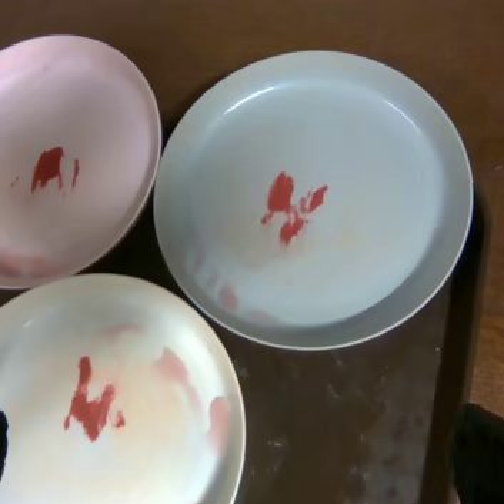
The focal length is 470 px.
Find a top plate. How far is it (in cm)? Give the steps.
Position in the image: (316, 184)
Edges: (154, 200), (471, 200)
Apparent size = 471 − 154 = 317 px
True size ≈ 18.5 cm
Distance from the camera = focal length × true size ÷ apparent size = 470 × 18.5 ÷ 317 = 27.4 cm
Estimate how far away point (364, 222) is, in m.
0.283
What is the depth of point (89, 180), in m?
0.324
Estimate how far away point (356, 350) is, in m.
0.268
